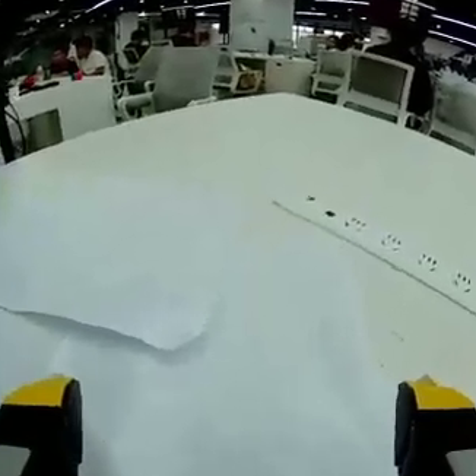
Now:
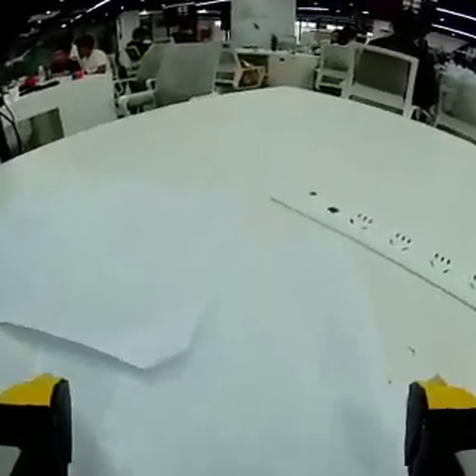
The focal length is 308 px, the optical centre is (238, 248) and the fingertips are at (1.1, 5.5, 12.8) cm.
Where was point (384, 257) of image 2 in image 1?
[376, 257]
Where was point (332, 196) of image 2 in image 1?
[328, 201]
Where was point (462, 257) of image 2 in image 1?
[447, 257]
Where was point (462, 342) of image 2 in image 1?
[446, 333]
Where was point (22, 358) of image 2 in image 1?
[45, 347]
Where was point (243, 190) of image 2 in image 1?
[245, 194]
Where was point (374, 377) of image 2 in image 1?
[366, 373]
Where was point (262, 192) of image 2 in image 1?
[261, 195]
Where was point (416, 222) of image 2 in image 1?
[408, 227]
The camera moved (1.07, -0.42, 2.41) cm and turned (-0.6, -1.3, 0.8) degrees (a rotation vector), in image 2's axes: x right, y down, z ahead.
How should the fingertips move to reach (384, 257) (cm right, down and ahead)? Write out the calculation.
In image 1: (376, 257)
Lens distortion: too large to triangulate
Depth ≈ 23.2 cm
Right of the camera ≈ 12.0 cm
Down from the camera ≈ 0.8 cm
Offset = (right, down, depth) - fingertips = (12.0, 0.8, 23.2) - (1.1, 5.5, 12.8) = (10.9, -4.7, 10.4) cm
If I closed now, would that point be between the fingertips? no
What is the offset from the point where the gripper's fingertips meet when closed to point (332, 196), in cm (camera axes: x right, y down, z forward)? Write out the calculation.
In image 1: (328, 201)
Lens distortion: small
Without the rotation = (328, 201) rotated by (0.6, 1.3, -0.8) degrees = (335, 196)
Disparity in x = 335 - 332 = 3 px, too small to triangulate
Depth ≈ 31.0 cm
Right of the camera ≈ 9.8 cm
Down from the camera ≈ -5.4 cm
Offset = (right, down, depth) - fingertips = (9.8, -5.4, 31.0) - (1.1, 5.5, 12.8) = (8.7, -10.9, 18.2) cm
If I closed now, would that point be between the fingertips? no
